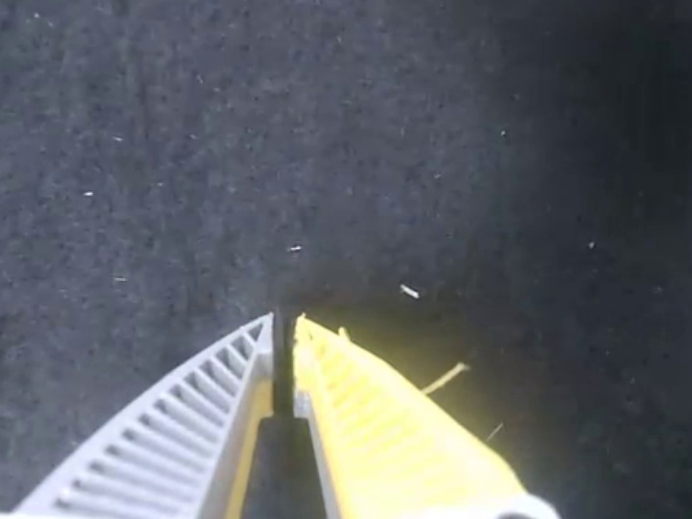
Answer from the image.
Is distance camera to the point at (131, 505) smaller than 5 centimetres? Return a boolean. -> false
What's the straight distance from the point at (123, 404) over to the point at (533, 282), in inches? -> 3.6
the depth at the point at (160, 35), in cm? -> 13.8
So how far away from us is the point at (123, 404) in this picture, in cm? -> 13.5
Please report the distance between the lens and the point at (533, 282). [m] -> 0.139
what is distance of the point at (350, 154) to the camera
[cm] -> 13.8
